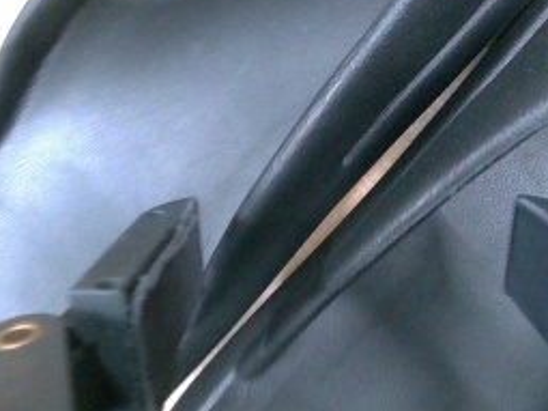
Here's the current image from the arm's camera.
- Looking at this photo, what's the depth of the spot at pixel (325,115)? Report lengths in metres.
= 0.121
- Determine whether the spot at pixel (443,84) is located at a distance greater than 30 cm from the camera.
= Nope.
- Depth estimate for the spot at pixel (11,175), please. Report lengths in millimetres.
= 166
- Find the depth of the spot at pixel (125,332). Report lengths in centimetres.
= 6.9
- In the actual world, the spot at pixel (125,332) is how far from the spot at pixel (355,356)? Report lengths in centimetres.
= 9.1
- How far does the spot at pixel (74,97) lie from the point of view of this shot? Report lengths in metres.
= 0.163
